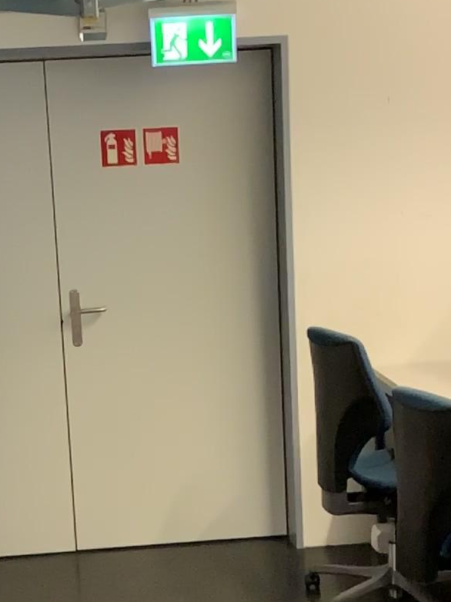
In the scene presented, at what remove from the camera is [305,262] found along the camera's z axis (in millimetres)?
4843

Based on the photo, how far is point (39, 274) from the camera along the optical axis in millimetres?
4903

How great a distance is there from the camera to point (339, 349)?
410 cm

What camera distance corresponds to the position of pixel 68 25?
4.56 metres

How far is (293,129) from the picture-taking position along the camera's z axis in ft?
15.7

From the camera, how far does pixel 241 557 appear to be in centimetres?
490

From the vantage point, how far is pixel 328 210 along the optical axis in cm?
485
